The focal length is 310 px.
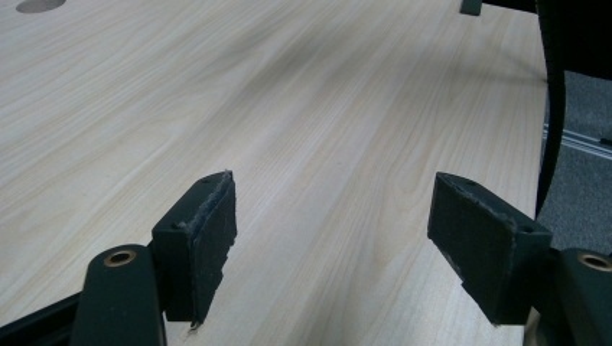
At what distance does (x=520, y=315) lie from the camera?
7.3 centimetres

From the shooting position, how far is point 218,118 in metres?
0.231

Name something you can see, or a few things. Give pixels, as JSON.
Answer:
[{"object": "black cable", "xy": [552, 108]}]

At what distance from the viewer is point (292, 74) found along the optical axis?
0.875 ft

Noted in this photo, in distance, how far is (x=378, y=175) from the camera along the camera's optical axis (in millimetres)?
198

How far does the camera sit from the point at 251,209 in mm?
182

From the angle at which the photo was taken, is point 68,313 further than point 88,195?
No

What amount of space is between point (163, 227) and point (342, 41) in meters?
0.278

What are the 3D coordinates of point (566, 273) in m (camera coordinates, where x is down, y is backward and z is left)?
(0.020, -0.061, -0.051)

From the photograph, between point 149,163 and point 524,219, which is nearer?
point 524,219

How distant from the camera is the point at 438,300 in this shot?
0.150 m

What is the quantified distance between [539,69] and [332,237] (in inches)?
9.82

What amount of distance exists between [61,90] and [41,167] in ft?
0.285

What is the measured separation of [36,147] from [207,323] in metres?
0.178

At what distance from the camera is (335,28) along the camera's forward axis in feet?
1.037

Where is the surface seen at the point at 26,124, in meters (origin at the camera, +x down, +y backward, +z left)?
(-0.036, -0.227, 0.204)

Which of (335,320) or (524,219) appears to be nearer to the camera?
(524,219)

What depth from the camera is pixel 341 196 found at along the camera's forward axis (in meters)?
0.188
